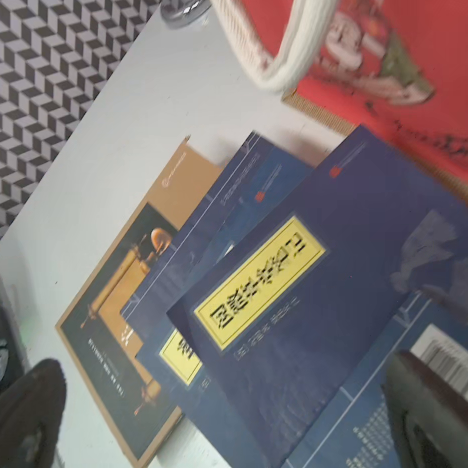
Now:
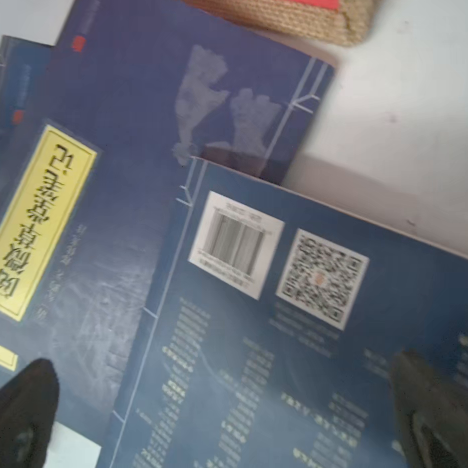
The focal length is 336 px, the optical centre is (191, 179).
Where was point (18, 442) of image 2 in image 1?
on the gripper
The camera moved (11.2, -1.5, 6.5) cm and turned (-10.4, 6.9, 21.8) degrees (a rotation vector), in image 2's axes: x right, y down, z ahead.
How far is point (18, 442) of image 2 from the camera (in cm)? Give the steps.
Same point in image 1: it moves with the camera, so can't triangulate
Estimated depth: about 8.4 cm
